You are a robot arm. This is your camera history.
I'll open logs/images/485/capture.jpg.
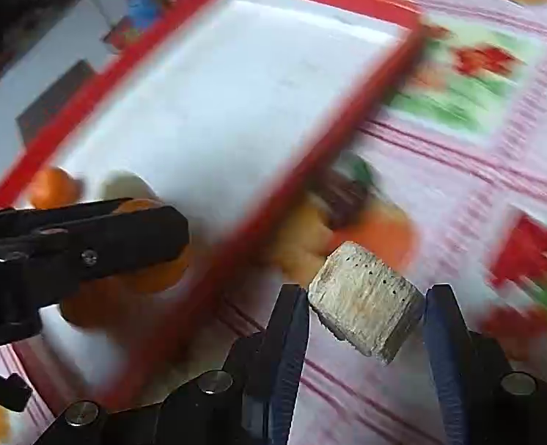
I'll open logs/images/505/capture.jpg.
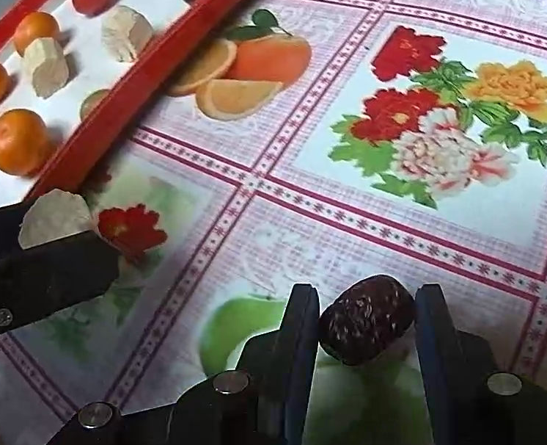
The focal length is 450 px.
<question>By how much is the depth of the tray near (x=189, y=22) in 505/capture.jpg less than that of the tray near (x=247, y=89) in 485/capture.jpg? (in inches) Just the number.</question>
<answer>2.9</answer>
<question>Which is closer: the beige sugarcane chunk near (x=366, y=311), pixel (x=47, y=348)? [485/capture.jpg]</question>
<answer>beige sugarcane chunk near (x=366, y=311)</answer>
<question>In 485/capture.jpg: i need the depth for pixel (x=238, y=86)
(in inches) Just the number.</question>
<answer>11.6</answer>
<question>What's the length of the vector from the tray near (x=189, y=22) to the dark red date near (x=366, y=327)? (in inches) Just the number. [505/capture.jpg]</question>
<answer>6.9</answer>
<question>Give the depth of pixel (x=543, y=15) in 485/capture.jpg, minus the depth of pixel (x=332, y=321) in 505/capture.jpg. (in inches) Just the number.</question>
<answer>4.6</answer>
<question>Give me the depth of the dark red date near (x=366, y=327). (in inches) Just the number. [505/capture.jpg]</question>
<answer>4.5</answer>
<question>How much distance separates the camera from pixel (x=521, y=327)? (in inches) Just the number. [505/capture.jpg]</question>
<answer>5.0</answer>
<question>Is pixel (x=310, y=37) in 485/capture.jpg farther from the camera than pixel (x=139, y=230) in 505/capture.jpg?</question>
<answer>Yes</answer>
